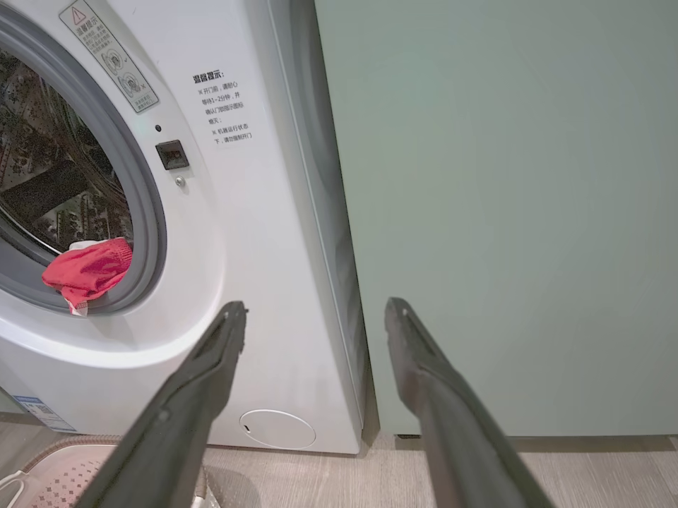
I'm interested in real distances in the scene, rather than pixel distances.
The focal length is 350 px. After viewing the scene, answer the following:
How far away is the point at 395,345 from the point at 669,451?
2.120 feet

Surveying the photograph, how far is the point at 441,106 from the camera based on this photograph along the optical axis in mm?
235

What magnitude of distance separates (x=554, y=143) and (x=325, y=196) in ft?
0.551

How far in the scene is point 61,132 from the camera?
59.8cm

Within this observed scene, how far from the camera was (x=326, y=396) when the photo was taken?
428mm

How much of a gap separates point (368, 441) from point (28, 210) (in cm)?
66.5

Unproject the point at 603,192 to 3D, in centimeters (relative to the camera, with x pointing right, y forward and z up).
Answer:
(19.2, 26.2, 4.4)

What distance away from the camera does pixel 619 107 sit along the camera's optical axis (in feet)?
0.749

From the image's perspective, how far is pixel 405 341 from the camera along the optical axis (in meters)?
0.089

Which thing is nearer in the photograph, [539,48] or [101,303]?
[539,48]

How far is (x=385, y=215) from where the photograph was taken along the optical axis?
0.284m

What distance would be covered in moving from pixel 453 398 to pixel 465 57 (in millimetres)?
217

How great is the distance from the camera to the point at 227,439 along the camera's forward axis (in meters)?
0.529

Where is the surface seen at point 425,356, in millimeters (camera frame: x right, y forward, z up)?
(20, 84, -25)

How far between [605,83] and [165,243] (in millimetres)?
378

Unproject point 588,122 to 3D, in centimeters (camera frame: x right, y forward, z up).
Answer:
(16.4, 23.5, 8.7)

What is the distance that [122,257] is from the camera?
412mm

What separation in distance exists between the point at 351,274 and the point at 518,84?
203mm

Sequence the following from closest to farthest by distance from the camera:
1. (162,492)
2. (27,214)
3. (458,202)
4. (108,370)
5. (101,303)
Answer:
(162,492)
(458,202)
(101,303)
(108,370)
(27,214)

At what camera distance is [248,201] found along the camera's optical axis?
0.278m

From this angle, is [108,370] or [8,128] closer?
[108,370]

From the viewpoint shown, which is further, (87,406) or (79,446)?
(87,406)

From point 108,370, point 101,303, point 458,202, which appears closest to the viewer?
point 458,202
